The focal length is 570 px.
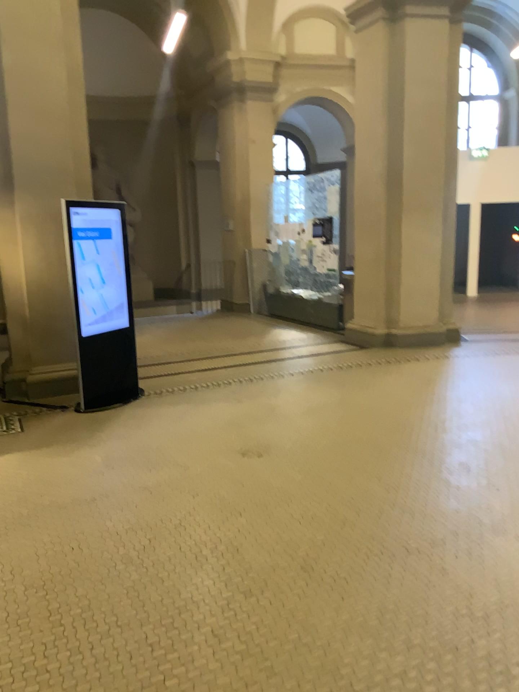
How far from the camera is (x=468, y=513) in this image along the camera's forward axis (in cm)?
305

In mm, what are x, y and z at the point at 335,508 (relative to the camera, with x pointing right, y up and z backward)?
(420, -928, -3123)

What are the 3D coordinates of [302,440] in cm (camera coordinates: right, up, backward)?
(32, -74, -416)

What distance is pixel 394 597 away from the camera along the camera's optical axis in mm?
2357

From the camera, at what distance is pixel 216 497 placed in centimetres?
330

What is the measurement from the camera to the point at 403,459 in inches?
148

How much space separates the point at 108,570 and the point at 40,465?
4.85ft

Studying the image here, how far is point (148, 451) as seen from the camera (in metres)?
4.04

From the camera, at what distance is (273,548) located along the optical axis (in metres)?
2.74

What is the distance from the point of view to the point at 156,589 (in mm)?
2457

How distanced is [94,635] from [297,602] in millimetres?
803

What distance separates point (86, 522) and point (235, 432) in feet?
5.04

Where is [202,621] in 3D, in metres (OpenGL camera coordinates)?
(-0.22, -1.11, -2.25)

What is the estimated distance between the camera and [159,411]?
496 centimetres

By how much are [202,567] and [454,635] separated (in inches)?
43.0

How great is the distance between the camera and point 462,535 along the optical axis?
283 cm
